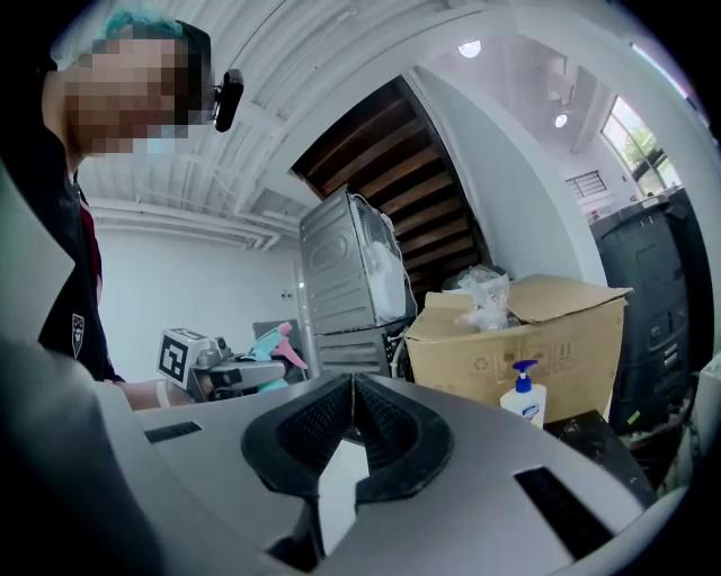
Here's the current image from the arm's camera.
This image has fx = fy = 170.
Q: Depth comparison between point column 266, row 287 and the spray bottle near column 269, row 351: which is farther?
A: point column 266, row 287
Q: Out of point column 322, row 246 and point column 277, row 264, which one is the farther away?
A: point column 277, row 264
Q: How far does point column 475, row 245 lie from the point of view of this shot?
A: 1757mm
